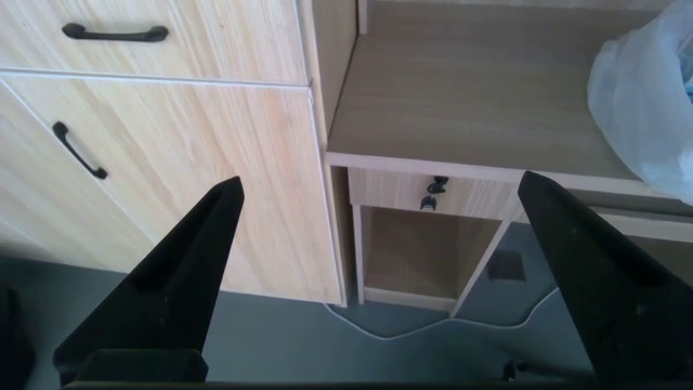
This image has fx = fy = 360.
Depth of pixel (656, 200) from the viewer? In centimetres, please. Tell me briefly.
The camera is separated from pixel (656, 200) by 52.6 cm.
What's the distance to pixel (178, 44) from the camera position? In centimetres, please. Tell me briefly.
The camera is separated from pixel (178, 44) by 40.1 cm.
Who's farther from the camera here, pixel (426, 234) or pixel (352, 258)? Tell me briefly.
Of the pair pixel (426, 234) and pixel (352, 258), the one farther out is pixel (426, 234).
